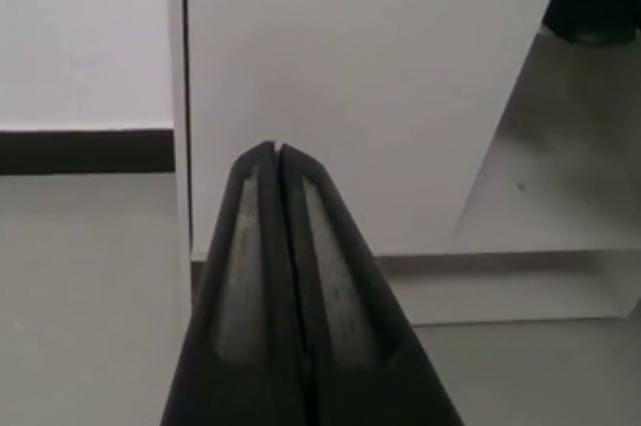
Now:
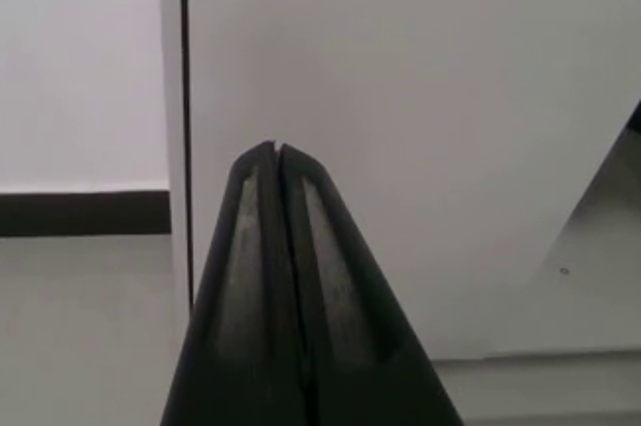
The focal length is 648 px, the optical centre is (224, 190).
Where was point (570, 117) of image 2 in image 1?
[496, 5]
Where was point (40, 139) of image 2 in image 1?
[56, 78]
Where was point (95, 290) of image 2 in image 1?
[105, 217]
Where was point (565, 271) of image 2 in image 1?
[519, 184]
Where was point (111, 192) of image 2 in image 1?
[119, 129]
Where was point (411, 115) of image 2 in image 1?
[367, 2]
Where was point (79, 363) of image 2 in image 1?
[92, 276]
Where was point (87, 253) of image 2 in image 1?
[97, 186]
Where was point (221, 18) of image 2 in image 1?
out of view
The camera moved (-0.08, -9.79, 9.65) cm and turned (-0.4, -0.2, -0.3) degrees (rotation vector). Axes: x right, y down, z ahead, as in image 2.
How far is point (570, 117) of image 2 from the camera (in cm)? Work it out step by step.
Match in image 1: (496, 5)
Lens distortion: small
Without the rotation = (496, 5) rotated by (0.4, 0.2, 0.3) degrees = (500, 1)
Parallax in y = 1 - 117 = -116 px
Pixels from centre = 1 - 190 = -189 px
Depth = (focal length × move down - pixels from centre × move ahead) / parallax = (648 × (-9.79) - (-189) × 9.65) / (-116) = (-6343.92 - (-1823.85)) / (-116) = -4520.07 / (-116) = 39.0 cm
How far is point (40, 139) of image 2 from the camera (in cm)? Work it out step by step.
Match in image 1: (56, 78)
Lens distortion: small
Without the rotation = (56, 78) rotated by (0.4, 0.2, 0.3) degrees = (59, 73)
Parallax in y = 73 - 139 = -66 px
Pixels from centre = 73 - 190 = -117 px
Depth = (focal length × move down - pixels from centre × move ahead) / parallax = (648 × (-9.79) - (-117) × 9.65) / (-66) = (-6343.92 - (-1129.05)) / (-66) = -5214.87 / (-66) = 79.0 cm
